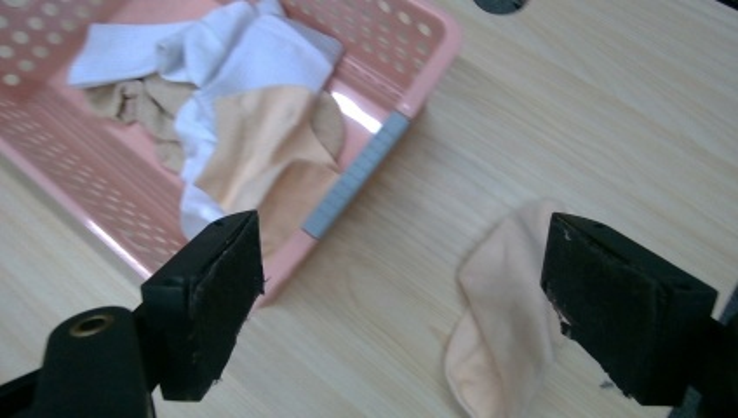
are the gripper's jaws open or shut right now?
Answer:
open, wide apart
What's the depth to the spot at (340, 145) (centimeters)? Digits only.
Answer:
27.8
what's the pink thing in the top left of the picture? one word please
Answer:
basket
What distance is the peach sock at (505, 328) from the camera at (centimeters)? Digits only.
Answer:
24.9
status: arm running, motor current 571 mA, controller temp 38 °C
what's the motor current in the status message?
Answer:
the motor current is 571 mA.
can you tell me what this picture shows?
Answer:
a black two-jaw gripper is over a light wood surface, with a pink basket holding white, beige and peach fabric items on the left and another peach fabric piece lying on the right.
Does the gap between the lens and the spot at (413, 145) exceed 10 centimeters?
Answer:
yes
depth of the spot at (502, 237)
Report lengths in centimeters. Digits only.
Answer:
26.2
